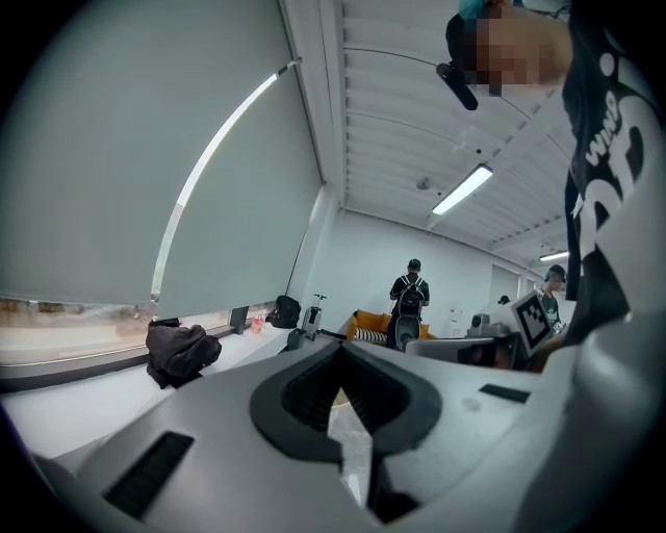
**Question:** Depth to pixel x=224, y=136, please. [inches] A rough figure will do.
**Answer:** Approximately 22 in.

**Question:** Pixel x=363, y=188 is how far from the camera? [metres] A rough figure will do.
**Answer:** Approximately 2.90 m.

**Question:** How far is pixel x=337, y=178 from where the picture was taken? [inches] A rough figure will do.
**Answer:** Approximately 94 in.

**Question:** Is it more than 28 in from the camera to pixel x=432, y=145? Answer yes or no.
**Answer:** Yes.

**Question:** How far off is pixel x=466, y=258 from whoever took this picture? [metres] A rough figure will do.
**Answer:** Approximately 3.05 m.

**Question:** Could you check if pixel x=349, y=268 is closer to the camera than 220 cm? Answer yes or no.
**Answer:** No.

